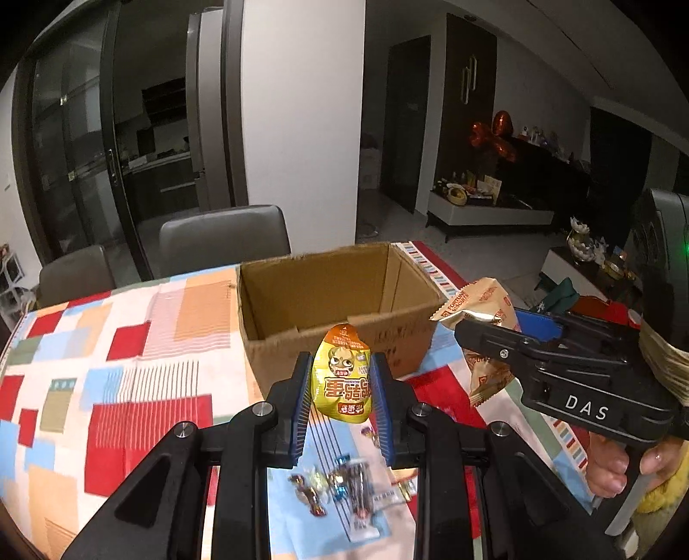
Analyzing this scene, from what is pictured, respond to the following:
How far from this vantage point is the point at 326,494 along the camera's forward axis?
24.5 cm

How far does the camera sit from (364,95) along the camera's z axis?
2.714 metres

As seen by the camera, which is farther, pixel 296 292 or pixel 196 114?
pixel 196 114

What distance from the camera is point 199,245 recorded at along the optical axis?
631mm

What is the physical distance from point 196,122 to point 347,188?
0.964 meters

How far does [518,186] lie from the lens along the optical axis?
2425 mm

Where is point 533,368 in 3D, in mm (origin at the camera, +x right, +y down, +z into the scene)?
(83, 32, 89)

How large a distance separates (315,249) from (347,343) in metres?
1.463

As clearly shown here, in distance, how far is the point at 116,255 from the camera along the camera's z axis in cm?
125.8

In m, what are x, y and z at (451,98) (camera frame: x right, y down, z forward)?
(0.997, -1.775, 1.773)

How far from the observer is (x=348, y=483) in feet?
0.811

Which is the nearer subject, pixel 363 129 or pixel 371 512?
pixel 371 512

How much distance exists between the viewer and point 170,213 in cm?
274.0

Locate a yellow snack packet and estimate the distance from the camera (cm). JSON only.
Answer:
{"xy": [342, 375], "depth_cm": 11.6}

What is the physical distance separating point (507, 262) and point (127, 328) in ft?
8.656

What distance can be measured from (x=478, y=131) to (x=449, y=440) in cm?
275.8

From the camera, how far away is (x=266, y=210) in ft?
2.160

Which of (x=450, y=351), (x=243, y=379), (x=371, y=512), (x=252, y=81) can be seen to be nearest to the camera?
(x=371, y=512)
